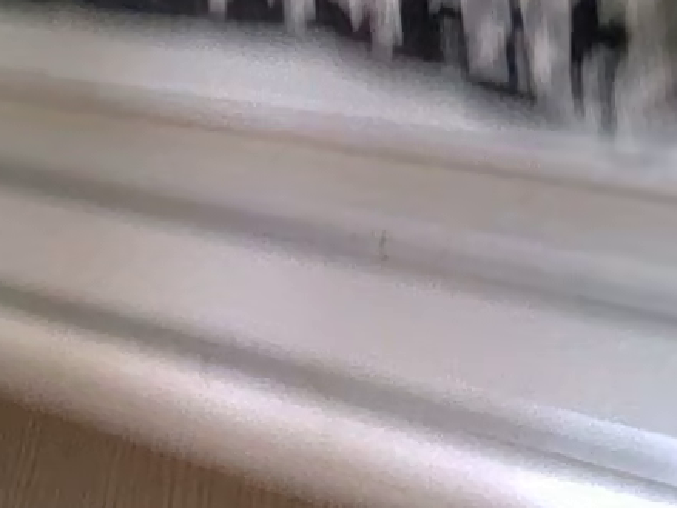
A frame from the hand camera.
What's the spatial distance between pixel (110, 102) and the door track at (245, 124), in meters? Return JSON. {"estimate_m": 0.053}
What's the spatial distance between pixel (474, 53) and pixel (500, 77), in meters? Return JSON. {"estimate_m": 0.006}
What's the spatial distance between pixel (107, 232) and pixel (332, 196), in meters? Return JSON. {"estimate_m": 0.081}
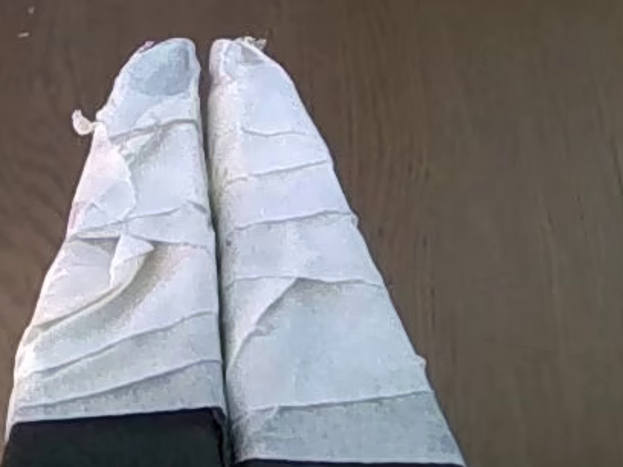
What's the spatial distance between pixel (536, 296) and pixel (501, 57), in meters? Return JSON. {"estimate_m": 0.190}
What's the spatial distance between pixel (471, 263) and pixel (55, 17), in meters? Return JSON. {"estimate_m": 0.371}
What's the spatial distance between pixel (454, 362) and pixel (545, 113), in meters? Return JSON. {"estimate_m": 0.210}
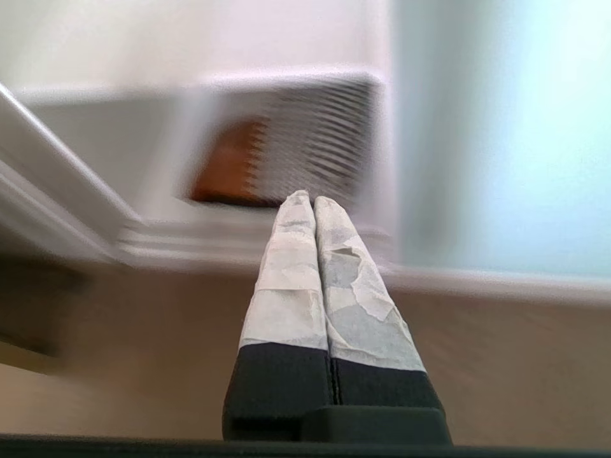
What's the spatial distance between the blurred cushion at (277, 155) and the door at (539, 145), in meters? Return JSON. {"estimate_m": 0.551}
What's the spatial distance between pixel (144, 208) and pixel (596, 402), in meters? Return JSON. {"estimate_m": 1.080}
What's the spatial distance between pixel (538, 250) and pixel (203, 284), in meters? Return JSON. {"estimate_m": 0.736}
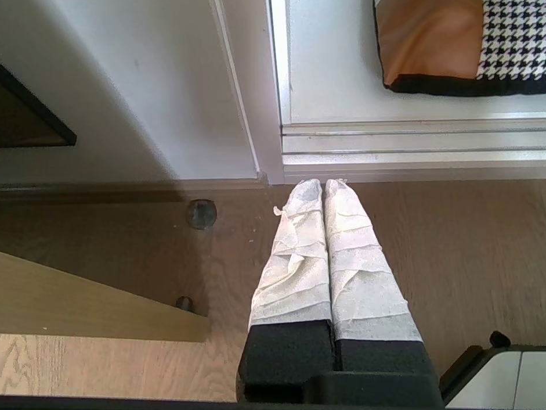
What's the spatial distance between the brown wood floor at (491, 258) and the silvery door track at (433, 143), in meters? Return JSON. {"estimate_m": 0.250}
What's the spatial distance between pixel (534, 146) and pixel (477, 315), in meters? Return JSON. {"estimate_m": 0.344}
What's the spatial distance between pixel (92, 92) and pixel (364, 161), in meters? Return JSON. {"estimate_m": 0.476}
